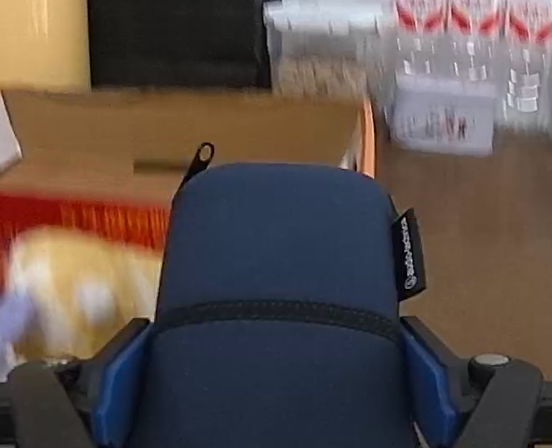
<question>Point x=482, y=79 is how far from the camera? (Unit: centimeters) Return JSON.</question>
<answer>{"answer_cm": 64.1}</answer>
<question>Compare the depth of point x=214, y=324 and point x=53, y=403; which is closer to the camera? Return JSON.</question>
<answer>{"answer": "point x=53, y=403"}</answer>
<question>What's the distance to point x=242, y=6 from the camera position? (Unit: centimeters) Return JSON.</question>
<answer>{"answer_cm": 60.9}</answer>
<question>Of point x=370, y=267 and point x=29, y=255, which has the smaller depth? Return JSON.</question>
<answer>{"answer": "point x=370, y=267"}</answer>
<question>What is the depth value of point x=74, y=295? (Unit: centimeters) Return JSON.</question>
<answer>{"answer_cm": 19.7}</answer>
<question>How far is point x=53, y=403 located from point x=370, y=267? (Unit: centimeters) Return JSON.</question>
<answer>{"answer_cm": 7.2}</answer>
